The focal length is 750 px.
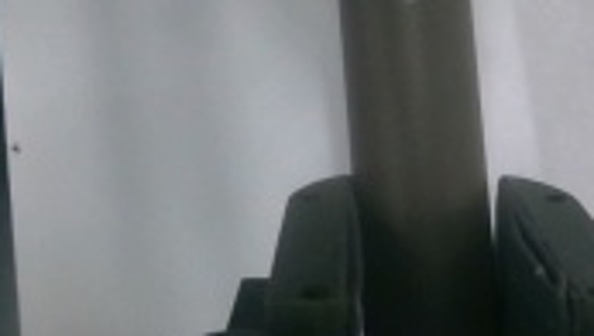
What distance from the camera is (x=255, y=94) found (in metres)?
0.16

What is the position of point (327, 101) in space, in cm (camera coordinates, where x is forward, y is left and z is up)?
(15.7, -0.7, 1.4)

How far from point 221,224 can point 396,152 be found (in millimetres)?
82

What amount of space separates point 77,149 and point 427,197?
0.11 m

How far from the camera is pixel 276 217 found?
0.523 feet

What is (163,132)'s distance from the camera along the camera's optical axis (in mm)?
167

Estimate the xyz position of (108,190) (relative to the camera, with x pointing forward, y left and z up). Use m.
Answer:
(0.169, 0.041, -0.005)

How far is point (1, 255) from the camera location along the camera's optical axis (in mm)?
268

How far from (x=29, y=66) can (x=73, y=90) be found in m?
0.01

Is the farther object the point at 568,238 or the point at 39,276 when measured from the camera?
the point at 39,276

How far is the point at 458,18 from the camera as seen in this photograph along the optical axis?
0.09 meters

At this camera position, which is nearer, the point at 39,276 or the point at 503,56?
the point at 503,56

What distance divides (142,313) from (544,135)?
9.4cm

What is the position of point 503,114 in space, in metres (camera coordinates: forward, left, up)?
(0.148, -0.042, 0.011)

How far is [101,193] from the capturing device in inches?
6.68

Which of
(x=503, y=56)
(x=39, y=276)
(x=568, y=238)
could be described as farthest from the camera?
(x=39, y=276)

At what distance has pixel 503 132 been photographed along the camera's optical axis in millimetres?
148

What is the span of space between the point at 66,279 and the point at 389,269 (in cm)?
10.5

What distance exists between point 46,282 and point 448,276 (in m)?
0.11

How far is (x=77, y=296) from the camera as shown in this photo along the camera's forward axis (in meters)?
0.17

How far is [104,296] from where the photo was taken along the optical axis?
0.17 meters

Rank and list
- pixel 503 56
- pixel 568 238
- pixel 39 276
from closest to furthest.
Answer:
1. pixel 568 238
2. pixel 503 56
3. pixel 39 276
